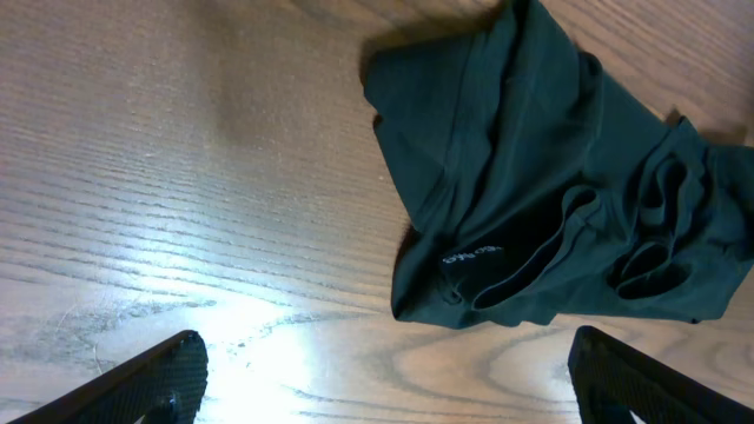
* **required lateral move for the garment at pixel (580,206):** Right
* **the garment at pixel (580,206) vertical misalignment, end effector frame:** Down: 5.7cm
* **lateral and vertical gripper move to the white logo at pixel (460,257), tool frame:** Right: 6.1cm, down: 8.5cm
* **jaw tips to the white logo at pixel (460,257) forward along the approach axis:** 17.3cm
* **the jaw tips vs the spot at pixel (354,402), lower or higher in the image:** Higher
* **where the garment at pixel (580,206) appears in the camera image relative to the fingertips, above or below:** Above
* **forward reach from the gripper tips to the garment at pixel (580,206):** 20.4cm
